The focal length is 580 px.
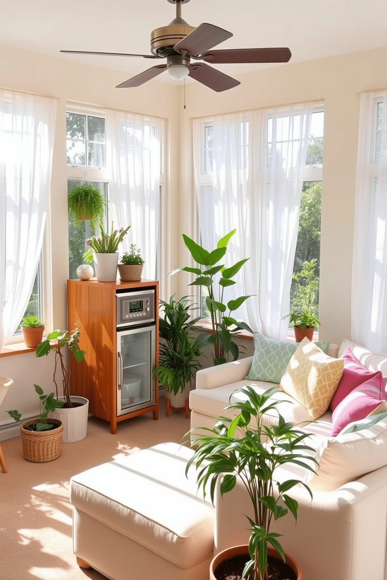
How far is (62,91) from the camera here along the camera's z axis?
470 cm

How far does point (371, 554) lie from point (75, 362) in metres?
3.12

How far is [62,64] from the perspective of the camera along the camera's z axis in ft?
15.3

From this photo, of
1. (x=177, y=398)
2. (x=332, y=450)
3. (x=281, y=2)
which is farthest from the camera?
(x=177, y=398)

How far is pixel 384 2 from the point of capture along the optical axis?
3.38 m

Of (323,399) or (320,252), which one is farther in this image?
(320,252)

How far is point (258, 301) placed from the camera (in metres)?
4.99

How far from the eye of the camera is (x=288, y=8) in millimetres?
3498

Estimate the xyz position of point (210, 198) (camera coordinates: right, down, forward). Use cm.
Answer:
(16, -85, 544)

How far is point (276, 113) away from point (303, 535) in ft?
11.7

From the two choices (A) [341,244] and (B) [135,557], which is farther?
(A) [341,244]

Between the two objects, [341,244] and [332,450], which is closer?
[332,450]

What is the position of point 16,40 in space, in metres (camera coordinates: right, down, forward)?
(-1.27, -1.79, 4.18)

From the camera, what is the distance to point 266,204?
4891 millimetres

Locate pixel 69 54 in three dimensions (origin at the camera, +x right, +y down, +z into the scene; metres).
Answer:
(-0.97, -1.84, 4.56)

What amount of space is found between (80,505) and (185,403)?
238 cm

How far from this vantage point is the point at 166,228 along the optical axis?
5668 millimetres

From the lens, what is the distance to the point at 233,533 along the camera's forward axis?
2.33 m

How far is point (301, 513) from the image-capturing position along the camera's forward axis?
7.11ft

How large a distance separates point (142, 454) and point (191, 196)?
3.09 metres

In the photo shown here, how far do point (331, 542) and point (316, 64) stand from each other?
3669mm

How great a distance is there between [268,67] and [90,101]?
59.3 inches

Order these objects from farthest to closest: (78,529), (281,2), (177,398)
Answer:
(177,398)
(281,2)
(78,529)
